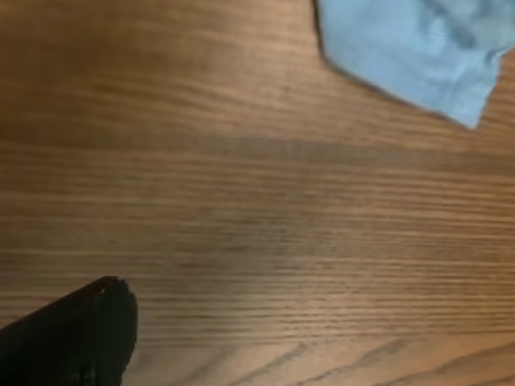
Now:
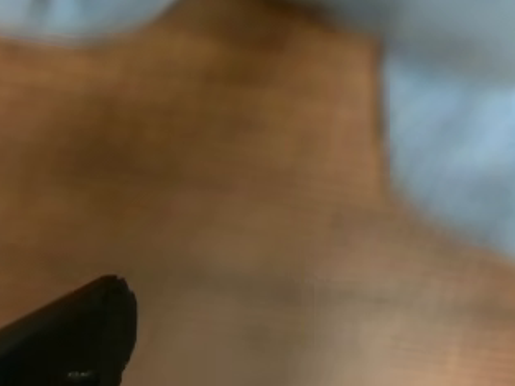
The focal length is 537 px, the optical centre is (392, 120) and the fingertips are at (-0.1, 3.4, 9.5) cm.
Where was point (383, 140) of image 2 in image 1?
[319, 25]
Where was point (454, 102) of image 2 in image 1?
out of view
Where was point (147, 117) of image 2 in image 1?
[146, 13]
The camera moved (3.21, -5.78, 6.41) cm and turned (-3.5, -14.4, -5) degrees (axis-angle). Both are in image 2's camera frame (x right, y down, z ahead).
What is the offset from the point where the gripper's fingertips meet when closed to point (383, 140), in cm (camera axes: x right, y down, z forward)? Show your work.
In image 1: (319, 25)
Lens distortion: small
Without the rotation = (319, 25) rotated by (3.5, 14.4, 5) degrees = (465, -9)
Disparity in y = -9 - 140 = -149 px
Pixels from centre = -9 - 120 = -129 px
Depth = (focal length * move down - pixels from centre * move ahead) / disparity = (537 * (-5.78) - (-129) * 6.41) / (-149) = (-3103.86 - (-826.89)) / (-149) = -2276.97 / (-149) = 15.3 cm
Right of the camera = (x - centre x) * depth / focal length = (383 - 392) * 15.3 / 537 = -0.3 cm
Down from the camera = (y - centre y) * depth / focal length = (140 - 120) * 15.3 / 537 = 0.6 cm
From the fingertips = (right, down, depth) - fingertips = (-0.3, 0.6, 15.3) - (-0.1, 3.4, 9.5) = (-0.2, -2.8, 5.8) cm
Between the fingers? no
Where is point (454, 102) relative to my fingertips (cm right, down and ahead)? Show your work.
In image 1: out of view, so can't triangulate
Depth: about 15.2 cm
Right of the camera = (x - centre x) * depth / focal length = (454 - 392) * 15.2 / 537 = 1.8 cm
Down from the camera = (y - centre y) * depth / focal length = (102 - 120) * 15.2 / 537 = -0.5 cm
From the fingertips = (right, down, depth) - fingertips = (1.8, -0.5, 15.2) - (-0.1, 3.4, 9.5) = (1.9, -3.9, 5.7) cm
Between the fingers? no
